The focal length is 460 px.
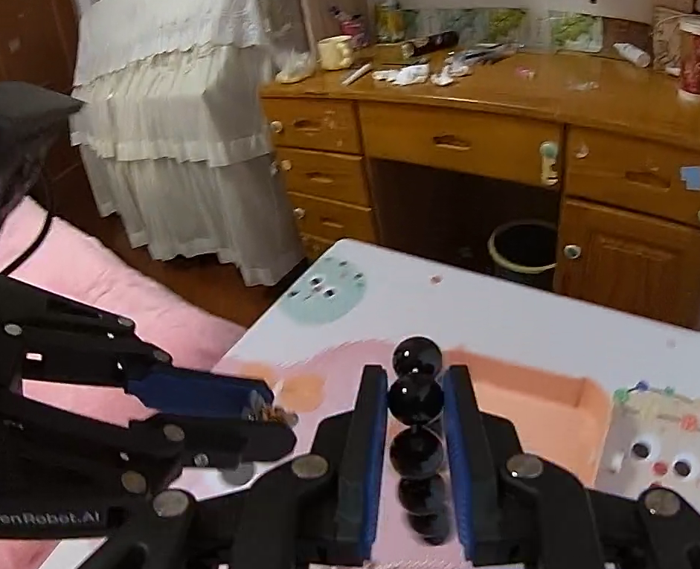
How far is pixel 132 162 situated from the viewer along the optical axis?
5.429ft

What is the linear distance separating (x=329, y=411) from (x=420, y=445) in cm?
34.7

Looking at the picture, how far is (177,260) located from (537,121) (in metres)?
1.598

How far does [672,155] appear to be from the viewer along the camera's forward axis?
0.621 metres

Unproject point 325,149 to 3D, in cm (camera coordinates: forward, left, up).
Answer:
(116.9, 7.0, 35.3)

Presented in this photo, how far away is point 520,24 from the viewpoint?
1108 millimetres

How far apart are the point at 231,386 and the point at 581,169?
31.65 inches

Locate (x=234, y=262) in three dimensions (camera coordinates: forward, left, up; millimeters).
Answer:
(1687, 438, 78)

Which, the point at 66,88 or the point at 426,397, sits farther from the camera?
the point at 66,88

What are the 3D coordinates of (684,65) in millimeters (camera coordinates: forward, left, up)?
(655, -664, 444)

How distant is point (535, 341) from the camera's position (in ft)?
1.488

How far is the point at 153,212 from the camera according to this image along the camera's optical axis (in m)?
1.737

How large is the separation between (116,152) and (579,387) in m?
1.900

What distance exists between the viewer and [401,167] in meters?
1.211

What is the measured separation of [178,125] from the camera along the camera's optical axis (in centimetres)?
135.4

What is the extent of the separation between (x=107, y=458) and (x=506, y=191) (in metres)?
1.478

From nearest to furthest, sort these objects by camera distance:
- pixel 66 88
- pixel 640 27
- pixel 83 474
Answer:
pixel 83 474, pixel 640 27, pixel 66 88

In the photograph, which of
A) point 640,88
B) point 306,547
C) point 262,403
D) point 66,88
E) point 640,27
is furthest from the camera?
point 66,88

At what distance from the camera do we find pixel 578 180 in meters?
0.781

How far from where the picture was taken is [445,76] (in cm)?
88.9

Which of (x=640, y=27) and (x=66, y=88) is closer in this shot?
(x=640, y=27)

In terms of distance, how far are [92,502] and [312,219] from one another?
1.333m

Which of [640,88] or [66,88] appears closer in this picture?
[640,88]
